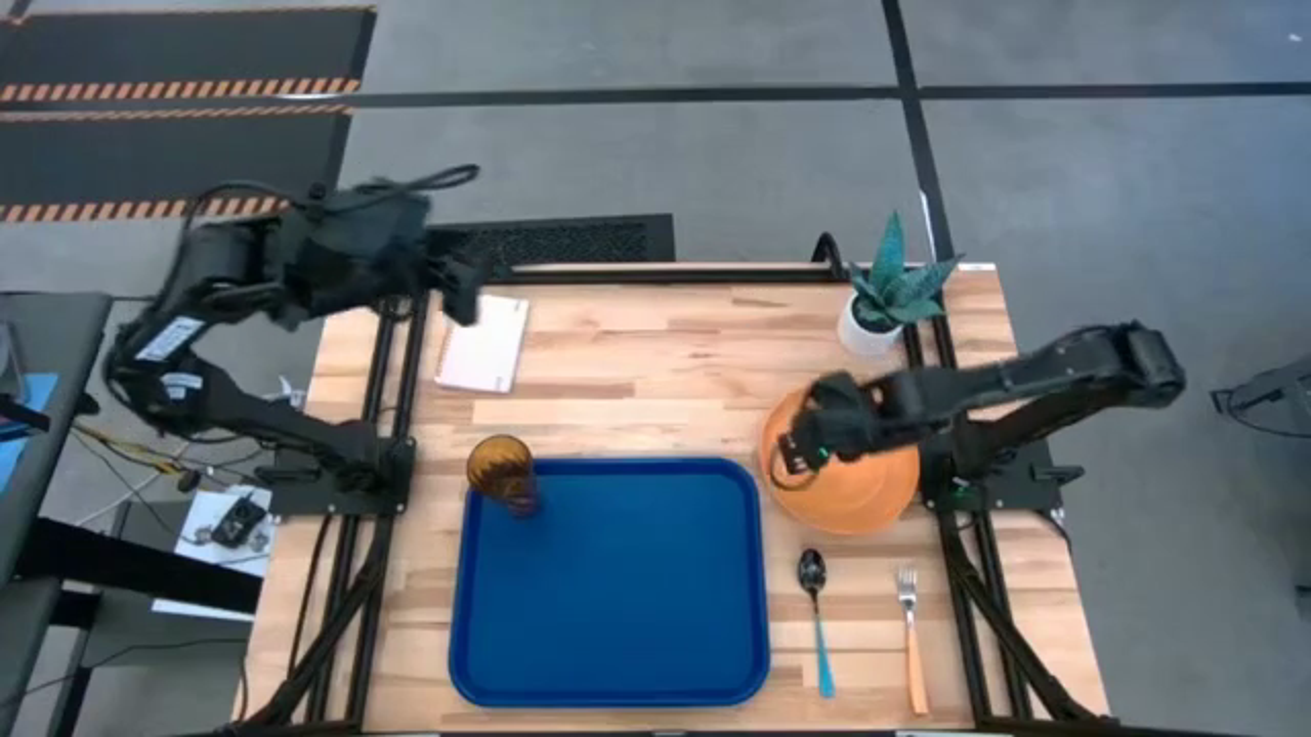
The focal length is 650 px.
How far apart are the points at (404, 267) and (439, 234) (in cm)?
9.5
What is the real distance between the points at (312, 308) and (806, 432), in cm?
52.8
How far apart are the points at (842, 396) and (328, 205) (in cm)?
62.4
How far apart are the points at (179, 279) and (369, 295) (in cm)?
14.5
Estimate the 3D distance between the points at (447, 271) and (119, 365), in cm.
31.7
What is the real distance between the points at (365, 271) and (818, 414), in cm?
48.9
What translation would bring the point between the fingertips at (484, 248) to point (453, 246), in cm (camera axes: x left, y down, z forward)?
3.5, -0.3, 0.4
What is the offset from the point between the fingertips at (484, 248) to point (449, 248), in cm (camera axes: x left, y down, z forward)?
3.9, 0.0, 0.2
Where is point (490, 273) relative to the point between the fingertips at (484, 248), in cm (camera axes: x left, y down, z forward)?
-1.4, 3.1, -3.0
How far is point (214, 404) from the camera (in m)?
0.710
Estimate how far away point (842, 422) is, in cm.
73.1
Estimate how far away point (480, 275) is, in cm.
59.9
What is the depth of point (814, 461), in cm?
84.3
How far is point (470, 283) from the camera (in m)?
0.590
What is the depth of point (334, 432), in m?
0.877
